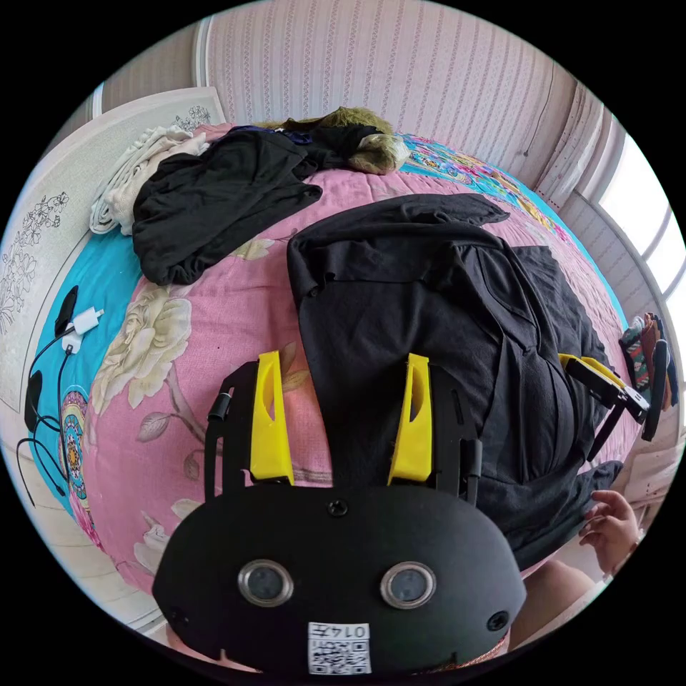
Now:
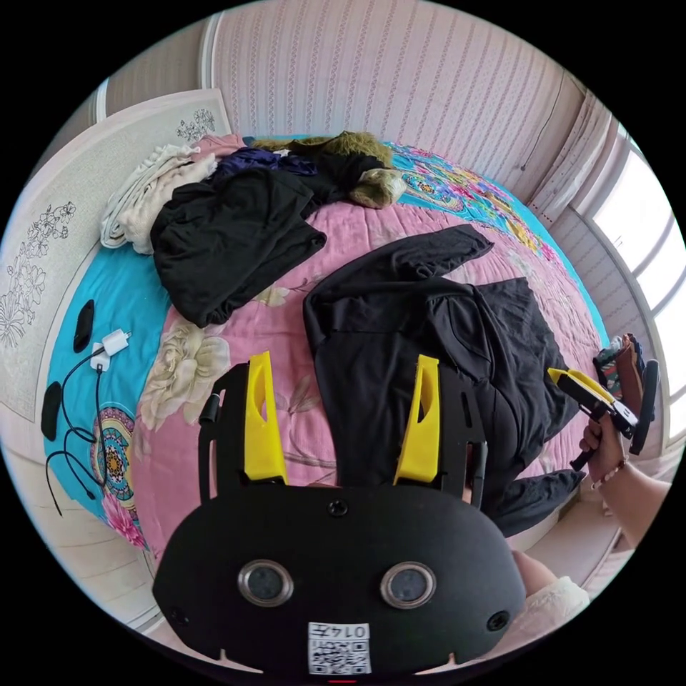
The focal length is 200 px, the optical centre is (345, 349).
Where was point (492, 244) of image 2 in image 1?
[508, 214]
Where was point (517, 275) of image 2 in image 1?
[538, 244]
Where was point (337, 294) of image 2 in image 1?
[334, 237]
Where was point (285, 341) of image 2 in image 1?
[263, 296]
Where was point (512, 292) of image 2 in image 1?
[538, 259]
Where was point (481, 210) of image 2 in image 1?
[491, 186]
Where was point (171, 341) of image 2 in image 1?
[133, 311]
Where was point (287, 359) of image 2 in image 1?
[263, 319]
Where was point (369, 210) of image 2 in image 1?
[371, 175]
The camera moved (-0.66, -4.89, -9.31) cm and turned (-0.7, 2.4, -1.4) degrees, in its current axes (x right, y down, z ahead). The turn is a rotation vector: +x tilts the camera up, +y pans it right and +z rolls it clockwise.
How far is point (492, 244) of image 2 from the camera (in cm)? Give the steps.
Same point in image 1: (508, 214)
Lens distortion: too large to triangulate
Depth by eye ≈ 50.1 cm
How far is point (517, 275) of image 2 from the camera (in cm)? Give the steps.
Same point in image 1: (538, 244)
Lens distortion: too large to triangulate
Depth by eye ≈ 45.8 cm
